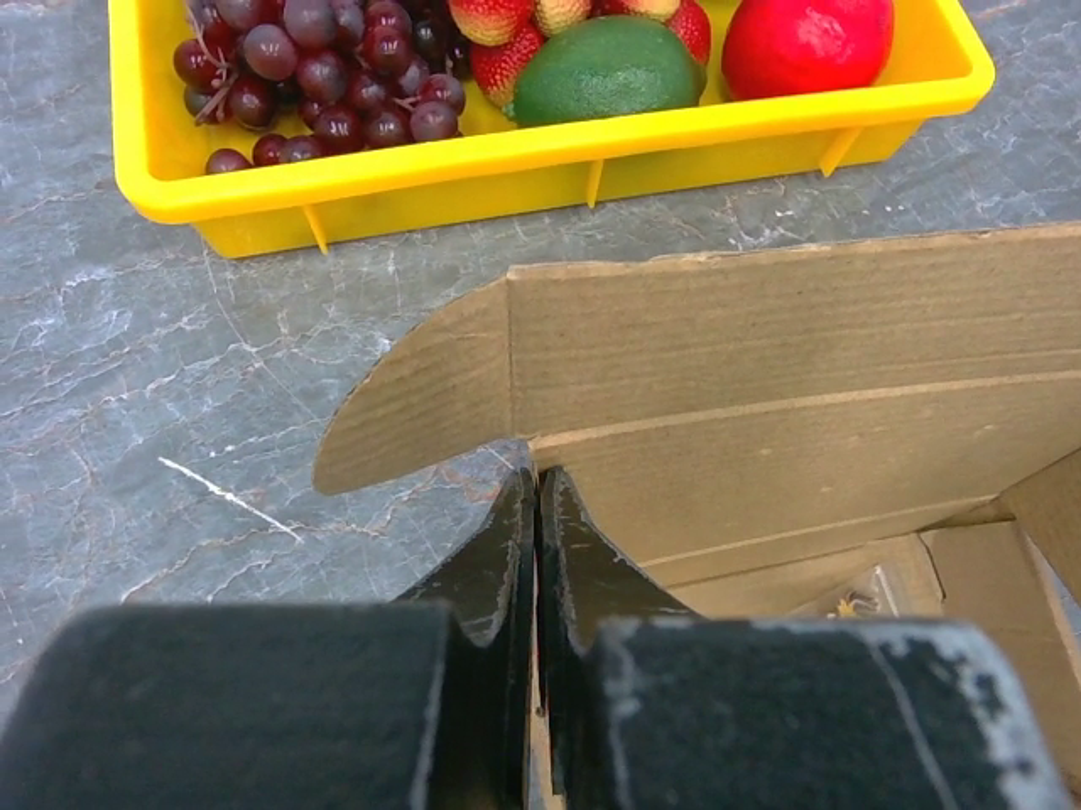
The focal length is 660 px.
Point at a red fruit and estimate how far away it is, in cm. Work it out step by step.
Position in the image: (786, 46)
Endpoints: (723, 49), (889, 49)
Span in the image = 889 − 723 = 166 px
Physical span ≈ 7.4 cm
Distance = focal length × physical span / span in the image = 660 × 7.4 / 166 = 29.4 cm
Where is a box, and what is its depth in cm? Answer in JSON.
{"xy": [494, 172], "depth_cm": 26.5}
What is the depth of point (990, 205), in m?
0.348
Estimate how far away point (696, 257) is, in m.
0.098
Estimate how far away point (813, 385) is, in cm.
13.6
